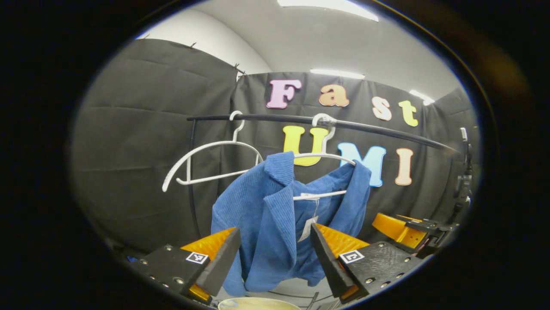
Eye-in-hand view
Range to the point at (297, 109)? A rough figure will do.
45 inches.
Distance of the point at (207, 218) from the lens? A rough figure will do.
40 inches.
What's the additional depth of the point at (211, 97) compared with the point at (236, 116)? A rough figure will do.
27 inches.
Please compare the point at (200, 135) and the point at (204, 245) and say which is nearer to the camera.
The point at (204, 245).
